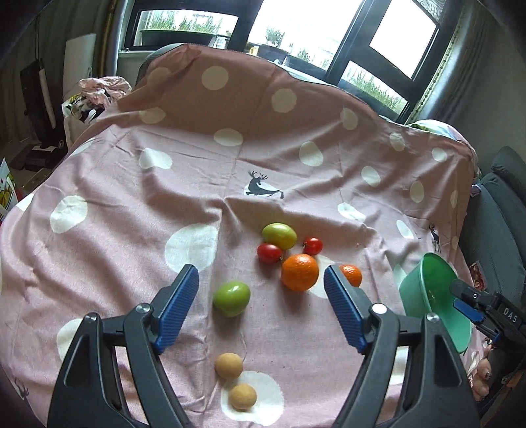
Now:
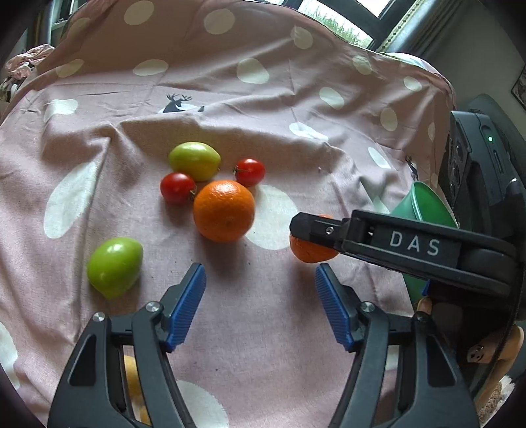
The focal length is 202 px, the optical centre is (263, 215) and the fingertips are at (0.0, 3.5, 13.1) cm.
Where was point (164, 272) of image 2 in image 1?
[259, 305]
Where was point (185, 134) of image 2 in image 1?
[272, 215]
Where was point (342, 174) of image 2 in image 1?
[373, 249]
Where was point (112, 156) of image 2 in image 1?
[224, 224]
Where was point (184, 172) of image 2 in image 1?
[274, 243]
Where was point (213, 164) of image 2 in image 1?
[292, 241]
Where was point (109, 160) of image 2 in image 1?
[222, 226]
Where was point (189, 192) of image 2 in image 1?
[279, 258]
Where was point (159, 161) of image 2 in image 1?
[252, 230]
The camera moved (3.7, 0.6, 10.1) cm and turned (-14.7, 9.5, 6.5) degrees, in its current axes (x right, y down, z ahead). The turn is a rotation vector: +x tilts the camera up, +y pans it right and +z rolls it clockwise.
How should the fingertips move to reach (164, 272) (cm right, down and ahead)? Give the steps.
In image 1: (259, 305)
Lens distortion: too large to triangulate
Estimated depth ≈ 12.8 cm
Right of the camera ≈ -7.1 cm
Down from the camera ≈ 4.1 cm
From the fingertips = (right, down, depth) - fingertips = (-7.1, 4.1, 12.8) - (0.0, 3.5, 13.1) = (-7.1, 0.6, -0.3) cm
Between the fingers? no
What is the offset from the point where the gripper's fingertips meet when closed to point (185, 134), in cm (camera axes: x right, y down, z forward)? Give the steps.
In image 1: (272, 215)
Lens distortion: too large to triangulate
Estimated depth ≈ 17.1 cm
Right of the camera ≈ -7.4 cm
Down from the camera ≈ -7.7 cm
From the fingertips = (right, down, depth) - fingertips = (-7.4, -7.7, 17.1) - (0.0, 3.5, 13.1) = (-7.4, -11.2, 4.0) cm
Between the fingers? no
